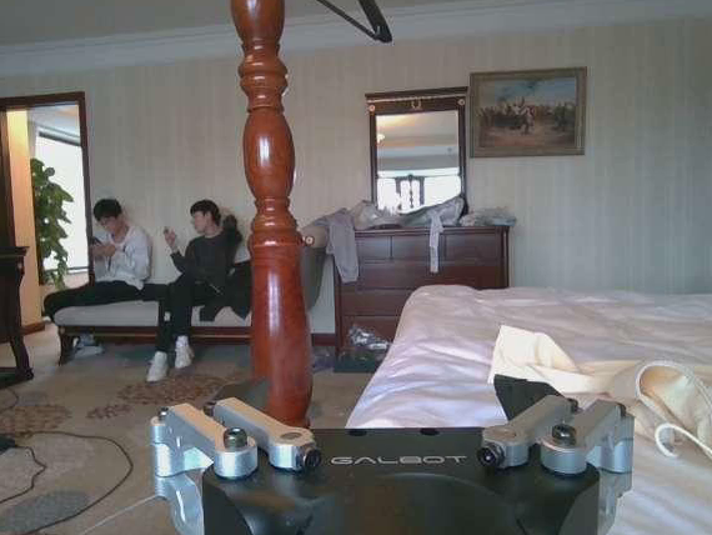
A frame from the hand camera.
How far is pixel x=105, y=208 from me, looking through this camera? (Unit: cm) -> 373.3
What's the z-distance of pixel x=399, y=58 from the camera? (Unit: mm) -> 3681
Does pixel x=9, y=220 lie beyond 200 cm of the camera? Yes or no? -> Yes.
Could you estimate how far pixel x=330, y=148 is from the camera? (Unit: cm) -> 379.6
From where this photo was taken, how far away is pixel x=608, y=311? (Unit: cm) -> 124.7
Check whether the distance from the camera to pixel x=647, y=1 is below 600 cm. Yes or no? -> Yes.
